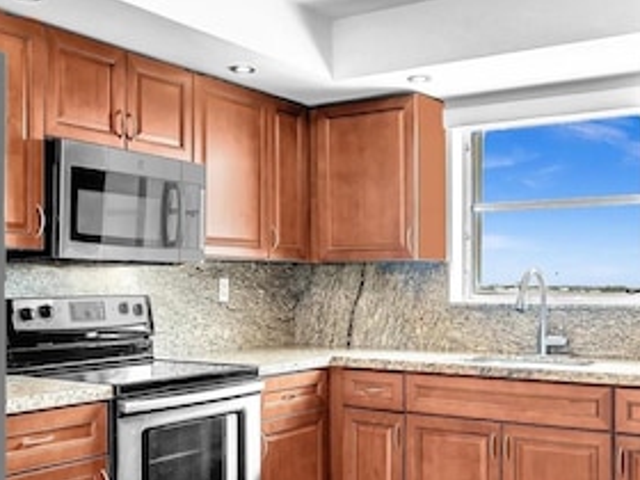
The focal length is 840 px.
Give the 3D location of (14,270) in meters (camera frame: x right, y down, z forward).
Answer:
(-1.13, 0.12, 3.07)

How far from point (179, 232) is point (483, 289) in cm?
167

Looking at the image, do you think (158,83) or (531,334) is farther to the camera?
(531,334)

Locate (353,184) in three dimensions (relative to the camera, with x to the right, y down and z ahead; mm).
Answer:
(157, -267, 4163)

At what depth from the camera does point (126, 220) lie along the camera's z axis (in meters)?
3.10

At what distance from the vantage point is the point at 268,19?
11.2 feet

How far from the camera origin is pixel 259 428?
322cm

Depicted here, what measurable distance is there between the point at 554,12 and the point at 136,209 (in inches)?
68.0

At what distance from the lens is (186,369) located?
3.06 metres

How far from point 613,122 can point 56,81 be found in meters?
2.49

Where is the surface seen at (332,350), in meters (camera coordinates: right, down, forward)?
(0.06, 0.56, 4.18)

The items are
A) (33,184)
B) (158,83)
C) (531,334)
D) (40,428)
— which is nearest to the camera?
(40,428)

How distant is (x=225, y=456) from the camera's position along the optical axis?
9.96 ft

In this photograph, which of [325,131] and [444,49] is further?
[325,131]

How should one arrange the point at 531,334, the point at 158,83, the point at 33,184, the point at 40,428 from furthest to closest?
the point at 531,334
the point at 158,83
the point at 33,184
the point at 40,428

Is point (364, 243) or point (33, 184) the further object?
point (364, 243)

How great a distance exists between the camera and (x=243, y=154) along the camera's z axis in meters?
3.86

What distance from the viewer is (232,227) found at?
3760 millimetres

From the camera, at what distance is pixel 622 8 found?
10.2 feet

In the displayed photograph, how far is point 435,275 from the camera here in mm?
4295

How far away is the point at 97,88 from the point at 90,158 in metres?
0.32

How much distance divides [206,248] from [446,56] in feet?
4.16

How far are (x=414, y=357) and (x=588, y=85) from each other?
1435 mm
